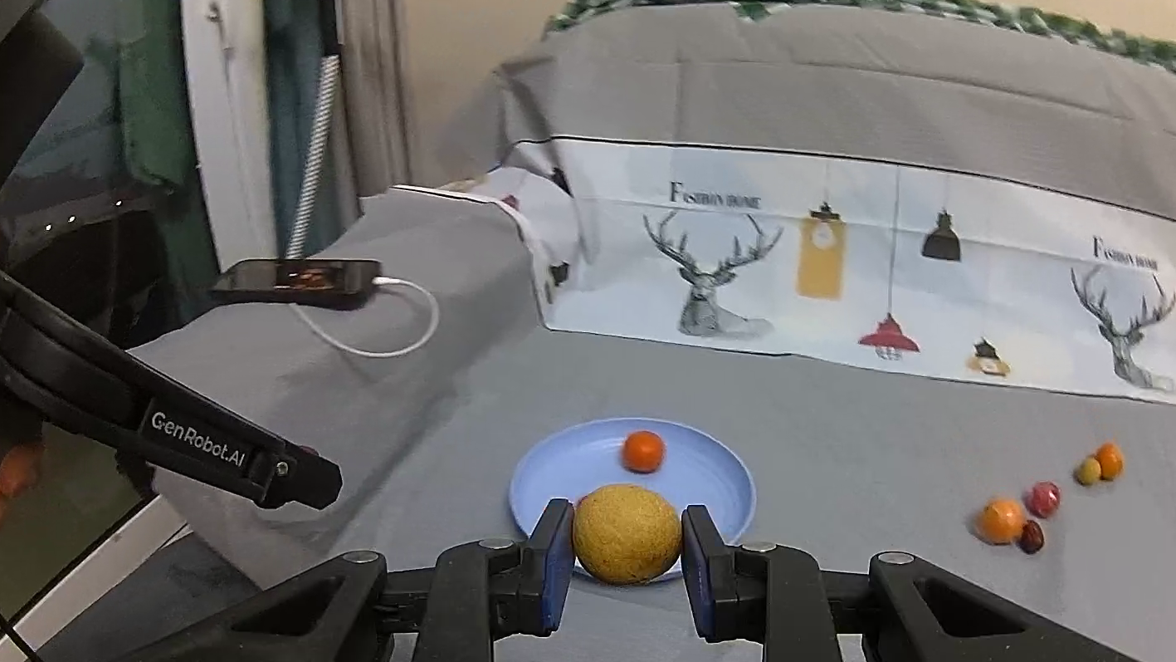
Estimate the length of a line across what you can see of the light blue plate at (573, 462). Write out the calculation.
True size: about 20.3 cm
Edges: (515, 472), (753, 484)
Apparent size = sqrt((753 - 515)^2 + (484 - 472)^2) = 238 px
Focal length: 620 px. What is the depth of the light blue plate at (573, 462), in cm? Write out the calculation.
Depth = focal length * true size / apparent size = 620 * 20.3 / 238 = 52.9 cm
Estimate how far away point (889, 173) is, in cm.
75.8
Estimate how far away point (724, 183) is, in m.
0.833
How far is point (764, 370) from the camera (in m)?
0.717
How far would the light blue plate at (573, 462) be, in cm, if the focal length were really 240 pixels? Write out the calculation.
Depth = focal length * true size / apparent size = 240 * 20.3 / 238 = 20.5 cm
